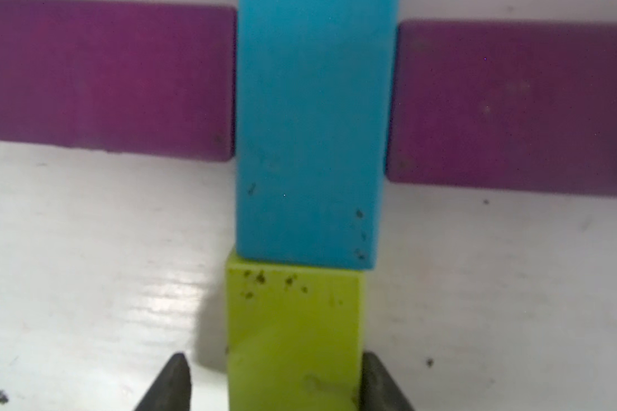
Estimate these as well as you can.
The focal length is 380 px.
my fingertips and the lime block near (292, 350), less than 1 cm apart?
No
